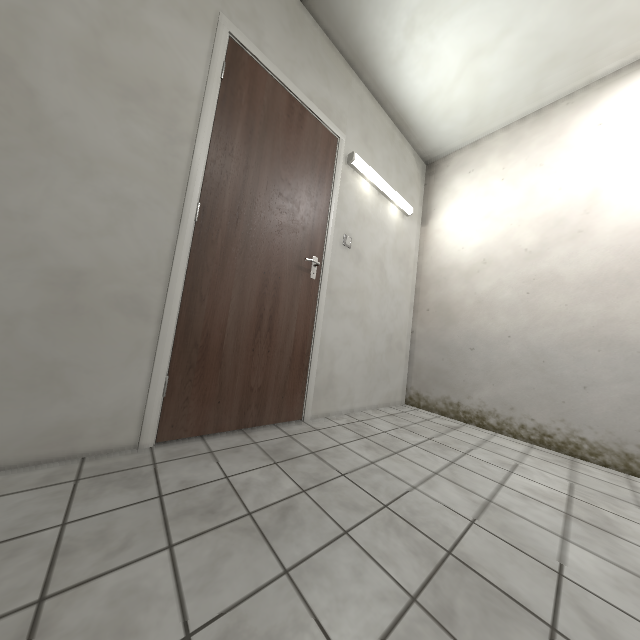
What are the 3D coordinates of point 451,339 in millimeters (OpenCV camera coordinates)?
(1195, 177, 2072)

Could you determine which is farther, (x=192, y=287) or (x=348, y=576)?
(x=192, y=287)

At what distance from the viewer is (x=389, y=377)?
6.963 ft

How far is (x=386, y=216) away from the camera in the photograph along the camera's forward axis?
2054mm

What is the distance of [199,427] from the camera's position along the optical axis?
1.087 metres

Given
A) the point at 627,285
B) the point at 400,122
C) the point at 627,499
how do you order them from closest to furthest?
the point at 627,499
the point at 627,285
the point at 400,122

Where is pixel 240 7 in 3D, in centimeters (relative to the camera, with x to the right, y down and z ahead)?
(-41.1, -161.5, 117.9)

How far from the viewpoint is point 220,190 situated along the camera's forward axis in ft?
3.719

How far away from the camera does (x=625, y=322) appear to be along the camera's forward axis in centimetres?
136.8

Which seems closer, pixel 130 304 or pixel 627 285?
pixel 130 304

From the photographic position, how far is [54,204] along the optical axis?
0.778 meters

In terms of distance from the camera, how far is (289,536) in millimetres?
611

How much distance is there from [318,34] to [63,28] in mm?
1447

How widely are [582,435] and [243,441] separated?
6.692 feet

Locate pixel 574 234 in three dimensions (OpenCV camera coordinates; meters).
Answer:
(1.769, -0.594, 1.585)

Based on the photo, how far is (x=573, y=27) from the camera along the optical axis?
1385 millimetres

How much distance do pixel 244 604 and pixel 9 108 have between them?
1498mm

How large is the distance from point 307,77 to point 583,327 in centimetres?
241.2

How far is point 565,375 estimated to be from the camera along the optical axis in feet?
4.976

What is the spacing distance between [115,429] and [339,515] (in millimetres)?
894

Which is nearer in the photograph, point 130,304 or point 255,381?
point 130,304

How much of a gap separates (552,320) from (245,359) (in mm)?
2079

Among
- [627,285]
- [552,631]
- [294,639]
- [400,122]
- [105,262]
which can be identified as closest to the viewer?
[294,639]
